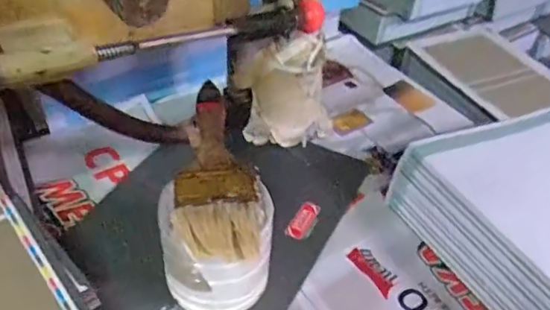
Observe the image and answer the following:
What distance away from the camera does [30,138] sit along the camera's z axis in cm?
59.5

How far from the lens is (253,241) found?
0.37 m

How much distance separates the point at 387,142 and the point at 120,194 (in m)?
0.31

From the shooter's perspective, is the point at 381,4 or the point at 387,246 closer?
the point at 387,246

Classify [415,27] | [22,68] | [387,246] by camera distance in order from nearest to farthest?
[22,68]
[387,246]
[415,27]

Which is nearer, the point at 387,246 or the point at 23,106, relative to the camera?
the point at 387,246

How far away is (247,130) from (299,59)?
3.92 inches

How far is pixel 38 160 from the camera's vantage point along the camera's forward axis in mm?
572

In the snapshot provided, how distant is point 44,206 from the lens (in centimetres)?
52.7

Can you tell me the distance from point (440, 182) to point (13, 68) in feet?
1.15

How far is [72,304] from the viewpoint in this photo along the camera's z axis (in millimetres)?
404

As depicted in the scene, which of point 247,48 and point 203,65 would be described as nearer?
point 247,48

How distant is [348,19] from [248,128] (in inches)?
27.35

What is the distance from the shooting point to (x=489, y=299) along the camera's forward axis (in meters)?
0.46

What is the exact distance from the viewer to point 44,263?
16.91 inches

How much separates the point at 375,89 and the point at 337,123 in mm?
97

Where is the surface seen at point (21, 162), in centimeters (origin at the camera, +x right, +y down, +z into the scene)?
(-26.3, 0.7, 56.6)

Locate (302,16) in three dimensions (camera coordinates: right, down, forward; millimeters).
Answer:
(23, -112, 441)

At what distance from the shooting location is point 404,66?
109.6cm

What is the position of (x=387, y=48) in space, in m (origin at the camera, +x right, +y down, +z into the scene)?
(0.239, -0.227, 1.163)

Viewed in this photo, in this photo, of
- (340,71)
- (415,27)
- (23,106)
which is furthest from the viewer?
(415,27)

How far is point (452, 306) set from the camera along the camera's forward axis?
0.47m

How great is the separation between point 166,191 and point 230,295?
94 millimetres
